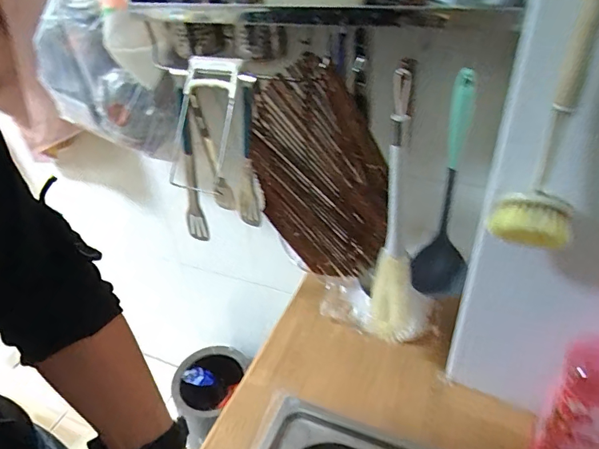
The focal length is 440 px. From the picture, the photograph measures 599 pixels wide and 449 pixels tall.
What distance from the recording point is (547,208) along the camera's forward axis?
1.357 ft

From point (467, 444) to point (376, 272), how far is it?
0.27m

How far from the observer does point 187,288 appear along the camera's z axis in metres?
1.27

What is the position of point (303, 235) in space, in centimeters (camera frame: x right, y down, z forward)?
(0.6, 1.7, 68.4)

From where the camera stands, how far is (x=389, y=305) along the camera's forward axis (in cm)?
66.1

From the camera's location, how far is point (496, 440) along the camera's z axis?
0.61 metres

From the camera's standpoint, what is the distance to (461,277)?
617mm

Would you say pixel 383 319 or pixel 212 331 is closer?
pixel 383 319

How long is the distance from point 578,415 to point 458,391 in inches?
8.06

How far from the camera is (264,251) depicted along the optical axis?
3.522 ft

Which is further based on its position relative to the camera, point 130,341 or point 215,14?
point 215,14

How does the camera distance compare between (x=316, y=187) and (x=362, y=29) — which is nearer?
(x=362, y=29)

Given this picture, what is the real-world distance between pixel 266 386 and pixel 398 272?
0.926 feet

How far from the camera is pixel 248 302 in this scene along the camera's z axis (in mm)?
1211

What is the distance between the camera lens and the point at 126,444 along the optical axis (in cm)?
41.6

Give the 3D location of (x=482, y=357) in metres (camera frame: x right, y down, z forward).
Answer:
(0.269, 0.197, 0.652)

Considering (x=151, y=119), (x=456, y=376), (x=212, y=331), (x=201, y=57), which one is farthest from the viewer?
(x=212, y=331)

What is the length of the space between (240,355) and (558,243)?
104.3 centimetres

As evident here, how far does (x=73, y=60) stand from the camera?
73.5 centimetres

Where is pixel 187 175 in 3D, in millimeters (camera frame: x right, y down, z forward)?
(-180, -79, 708)

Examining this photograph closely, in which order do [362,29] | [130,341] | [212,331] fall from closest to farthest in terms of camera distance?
[130,341] → [362,29] → [212,331]

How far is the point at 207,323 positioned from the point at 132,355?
921 millimetres

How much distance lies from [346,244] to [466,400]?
11.57 inches
